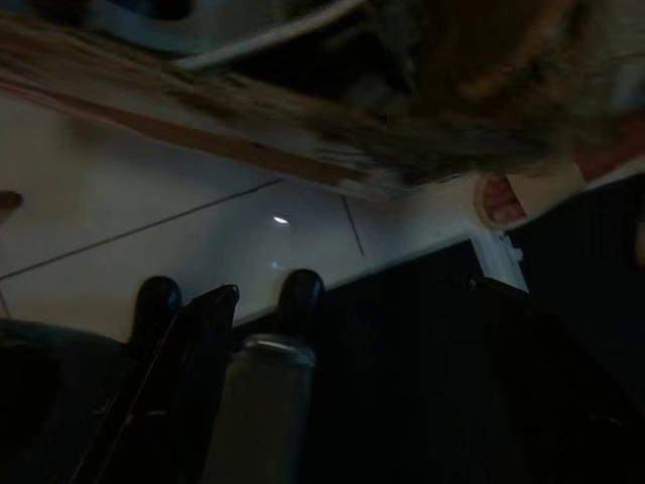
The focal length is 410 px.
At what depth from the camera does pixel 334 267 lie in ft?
2.041

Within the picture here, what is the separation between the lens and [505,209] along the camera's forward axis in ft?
1.929

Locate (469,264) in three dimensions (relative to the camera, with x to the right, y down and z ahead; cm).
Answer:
(22.0, 4.2, 61.6)

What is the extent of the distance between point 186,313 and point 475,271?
0.586 meters

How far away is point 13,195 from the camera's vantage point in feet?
2.072

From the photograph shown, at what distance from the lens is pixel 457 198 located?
0.633m

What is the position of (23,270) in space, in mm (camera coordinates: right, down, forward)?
(-452, 51, 615)

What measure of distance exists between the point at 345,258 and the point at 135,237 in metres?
0.322

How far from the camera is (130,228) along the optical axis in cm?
63.0

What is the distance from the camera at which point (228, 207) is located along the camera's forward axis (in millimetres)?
628

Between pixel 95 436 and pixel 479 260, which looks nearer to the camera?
pixel 95 436

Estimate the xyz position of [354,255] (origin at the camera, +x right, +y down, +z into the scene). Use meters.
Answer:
(0.048, 0.028, 0.625)

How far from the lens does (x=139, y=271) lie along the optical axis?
61.9 centimetres

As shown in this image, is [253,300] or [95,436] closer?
[95,436]

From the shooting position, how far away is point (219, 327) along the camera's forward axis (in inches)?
3.82

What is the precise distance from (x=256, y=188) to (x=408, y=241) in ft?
0.824

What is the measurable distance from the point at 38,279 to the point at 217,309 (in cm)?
66.1

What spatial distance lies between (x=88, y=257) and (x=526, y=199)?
0.654 metres

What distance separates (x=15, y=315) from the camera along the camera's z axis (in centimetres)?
60.7

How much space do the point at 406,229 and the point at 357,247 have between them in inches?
3.18
